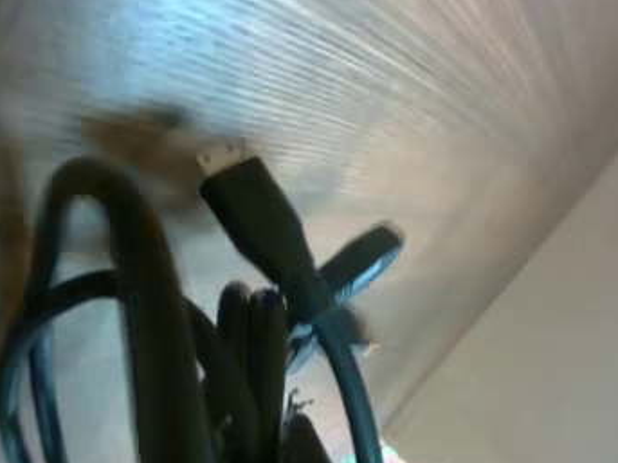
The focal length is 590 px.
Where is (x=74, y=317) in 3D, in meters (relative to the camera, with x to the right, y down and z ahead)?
(-0.058, 0.022, 0.141)

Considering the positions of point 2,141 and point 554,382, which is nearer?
point 2,141

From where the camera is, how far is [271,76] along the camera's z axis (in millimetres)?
141

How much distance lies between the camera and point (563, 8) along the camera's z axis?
26.7cm

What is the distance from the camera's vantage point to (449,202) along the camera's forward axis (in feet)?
1.135

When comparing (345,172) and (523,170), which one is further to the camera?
(523,170)

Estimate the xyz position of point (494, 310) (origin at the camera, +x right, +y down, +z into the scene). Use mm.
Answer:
(266, 115, 872)

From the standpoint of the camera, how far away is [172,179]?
5.42 inches

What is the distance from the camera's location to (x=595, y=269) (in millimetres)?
828

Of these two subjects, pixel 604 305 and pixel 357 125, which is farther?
pixel 604 305

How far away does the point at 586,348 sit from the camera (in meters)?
0.824

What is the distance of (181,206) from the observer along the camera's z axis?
0.147 metres

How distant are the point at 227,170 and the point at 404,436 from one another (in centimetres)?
85.4

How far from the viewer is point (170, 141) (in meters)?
0.129

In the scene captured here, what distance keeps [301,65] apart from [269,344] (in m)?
0.074

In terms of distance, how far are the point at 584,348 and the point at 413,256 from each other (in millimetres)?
569

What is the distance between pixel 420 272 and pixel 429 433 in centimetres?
55.8
